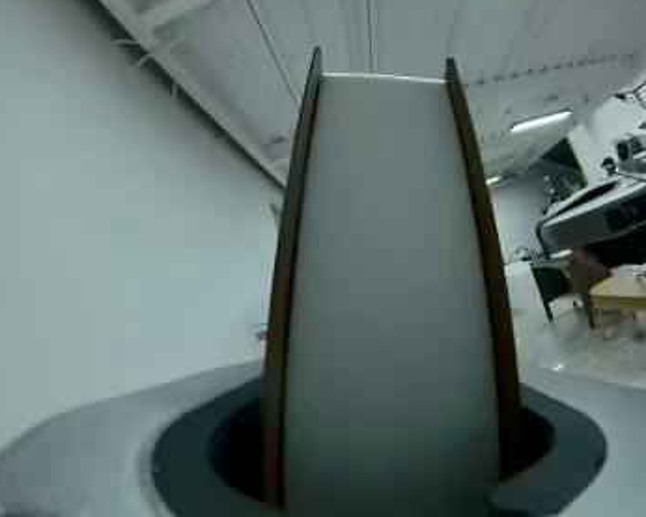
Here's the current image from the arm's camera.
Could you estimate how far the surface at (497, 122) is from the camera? 335.9 cm
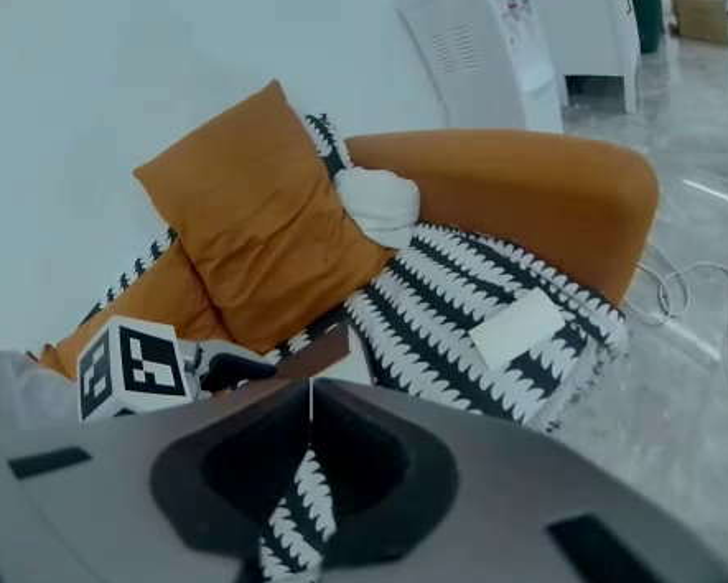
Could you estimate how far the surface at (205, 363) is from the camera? 21.7 cm
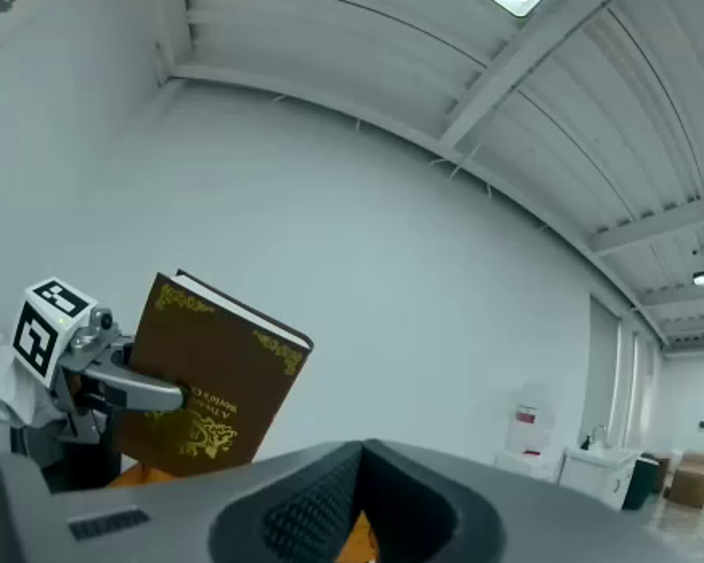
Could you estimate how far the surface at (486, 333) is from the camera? 140.5 cm
